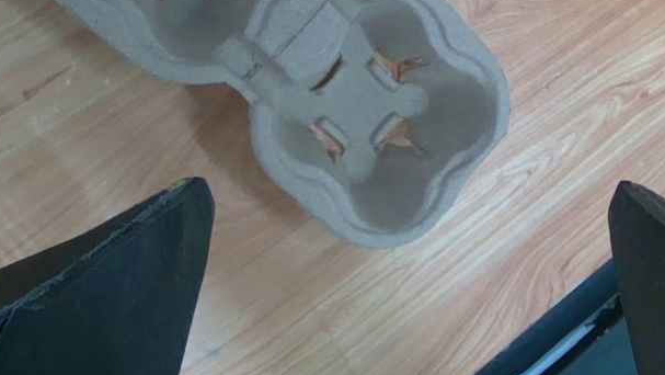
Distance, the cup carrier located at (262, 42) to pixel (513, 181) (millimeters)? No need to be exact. My estimate is 171 mm.
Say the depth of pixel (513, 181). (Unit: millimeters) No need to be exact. 382 mm from the camera.
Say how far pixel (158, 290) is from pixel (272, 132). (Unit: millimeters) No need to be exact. About 169 mm.
